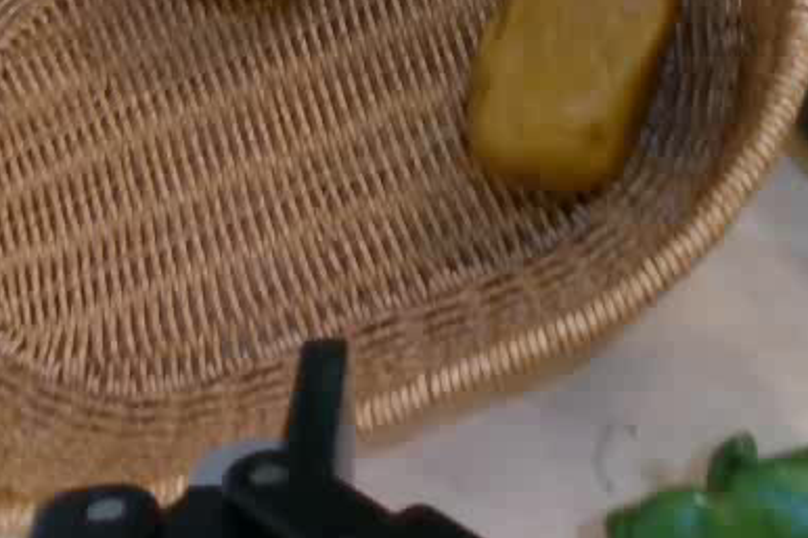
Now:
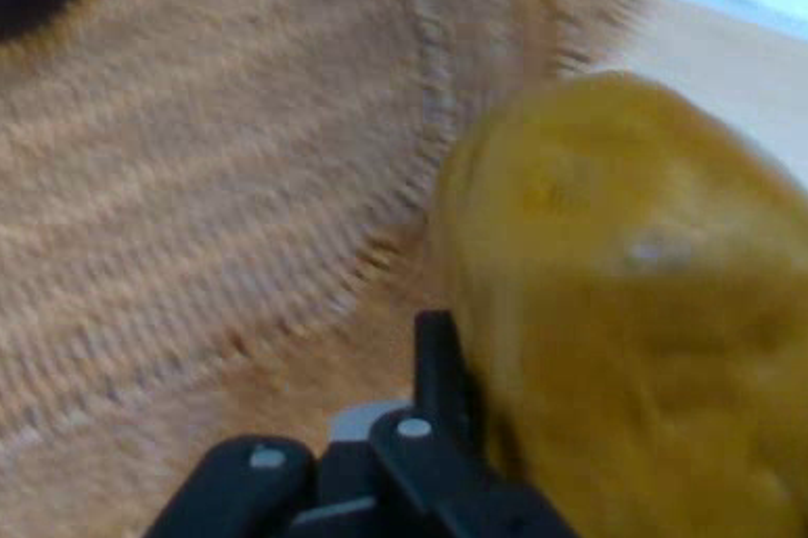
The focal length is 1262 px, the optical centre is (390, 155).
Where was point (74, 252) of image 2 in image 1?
[328, 174]
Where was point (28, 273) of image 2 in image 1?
[286, 194]
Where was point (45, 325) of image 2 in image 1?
[301, 238]
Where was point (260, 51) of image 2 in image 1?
out of view
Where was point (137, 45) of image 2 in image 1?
out of view
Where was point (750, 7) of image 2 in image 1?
out of view
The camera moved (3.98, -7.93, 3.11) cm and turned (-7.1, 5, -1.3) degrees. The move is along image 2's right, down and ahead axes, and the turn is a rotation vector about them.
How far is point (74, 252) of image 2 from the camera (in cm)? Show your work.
Same point in image 1: (328, 174)
Lens distortion: small
Corrected for the turn = (328, 174) rotated by (7.1, -5, 1.3) degrees = (217, 14)
Disparity in y = 14 - 252 = -238 px
Pixels from centre = 14 - 155 = -141 px
Depth = (focal length * move down - pixels from centre * move ahead) / disparity = (1262 * (-7.93) - (-141) * 3.11) / (-238) = (-10007.66 - (-438.51)) / (-238) = -9569.15 / (-238) = 40.2 cm
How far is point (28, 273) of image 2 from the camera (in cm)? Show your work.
Same point in image 1: (286, 194)
Lens distortion: small
Corrected for the turn = (286, 194) rotated by (7.1, -5, 1.3) degrees = (174, 33)
Disparity in y = 33 - 273 = -240 px
Pixels from centre = 33 - 155 = -122 px
Depth = (focal length * move down - pixels from centre * move ahead) / disparity = (1262 * (-7.93) - (-122) * 3.11) / (-240) = (-10007.66 - (-379.42)) / (-240) = -9628.24 / (-240) = 40.1 cm
